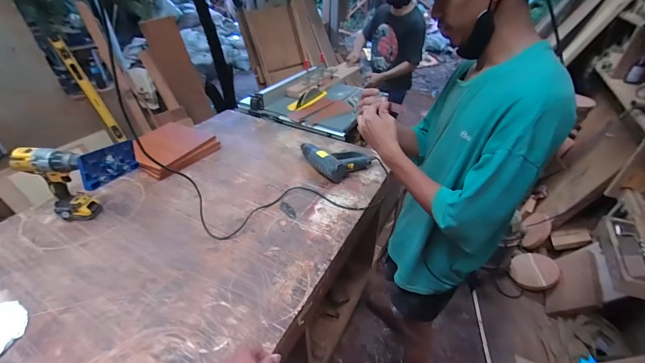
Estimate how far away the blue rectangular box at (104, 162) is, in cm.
81.5
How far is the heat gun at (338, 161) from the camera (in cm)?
116.3
